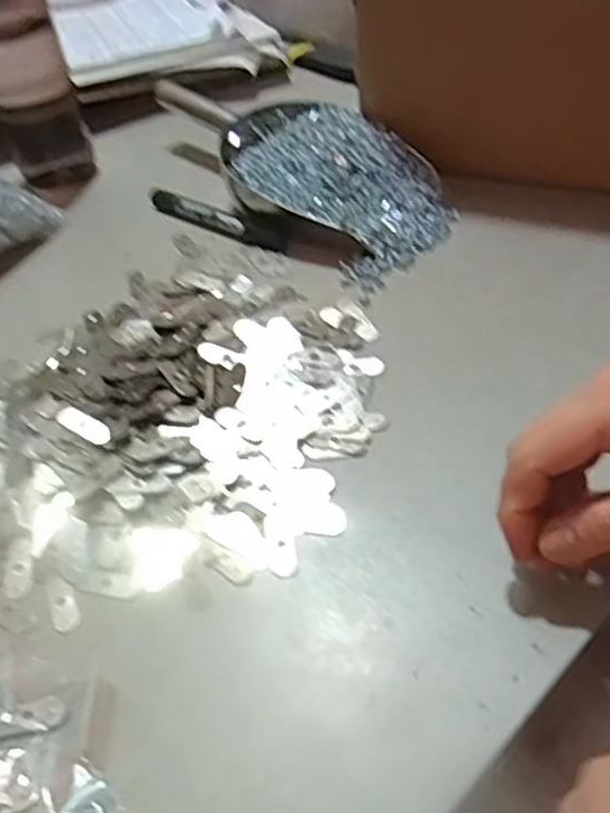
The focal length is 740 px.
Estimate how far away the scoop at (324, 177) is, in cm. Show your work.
Opposite edges: (154, 91), (454, 224)
Physical size ≈ 25.8 cm
Size in pixels = √((454 - 154)² + (224 - 91)²) = 328 px
Distance from the camera = focal length · physical size / size in pixels = 740 · 25.8 / 328 = 58.2 cm
